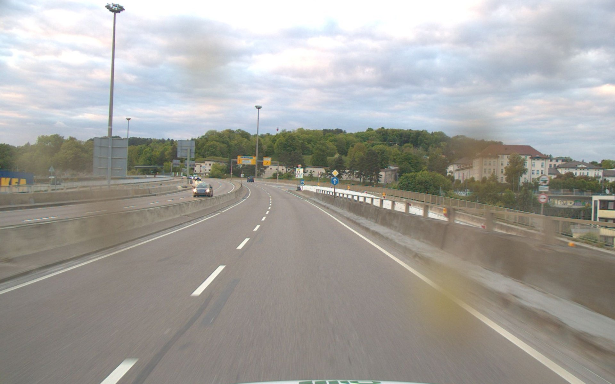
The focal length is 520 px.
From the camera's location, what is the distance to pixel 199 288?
7.92 metres

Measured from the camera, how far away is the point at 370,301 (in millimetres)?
7125

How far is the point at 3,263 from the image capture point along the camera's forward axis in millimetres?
9204

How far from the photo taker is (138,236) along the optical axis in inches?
619

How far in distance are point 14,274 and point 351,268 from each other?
5.91m

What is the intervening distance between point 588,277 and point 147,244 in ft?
36.4

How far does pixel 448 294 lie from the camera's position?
7679 millimetres

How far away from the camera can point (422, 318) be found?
618cm

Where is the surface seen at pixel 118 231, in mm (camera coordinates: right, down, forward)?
(-5946, 1237, 15824)

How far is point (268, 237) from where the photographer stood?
16.2 meters

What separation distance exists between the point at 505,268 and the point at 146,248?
28.9 ft

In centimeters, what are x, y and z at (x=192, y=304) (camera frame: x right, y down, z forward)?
(-159, 147, 685)

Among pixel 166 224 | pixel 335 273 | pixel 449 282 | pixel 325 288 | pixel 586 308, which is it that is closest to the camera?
pixel 586 308

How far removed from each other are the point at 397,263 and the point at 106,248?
7239 millimetres

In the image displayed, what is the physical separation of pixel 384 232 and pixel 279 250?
4.60 m

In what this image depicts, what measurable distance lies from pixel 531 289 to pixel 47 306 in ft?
21.0

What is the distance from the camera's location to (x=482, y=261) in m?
9.59

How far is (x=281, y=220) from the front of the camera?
2528 centimetres

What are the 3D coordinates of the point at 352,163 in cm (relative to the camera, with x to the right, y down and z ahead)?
(312, -187, 4001)

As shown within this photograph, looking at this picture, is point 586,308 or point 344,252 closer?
point 586,308

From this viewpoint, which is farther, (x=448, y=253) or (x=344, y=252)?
(x=344, y=252)

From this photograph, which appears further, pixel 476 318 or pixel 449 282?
pixel 449 282

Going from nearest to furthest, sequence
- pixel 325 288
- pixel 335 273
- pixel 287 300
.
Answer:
pixel 287 300, pixel 325 288, pixel 335 273
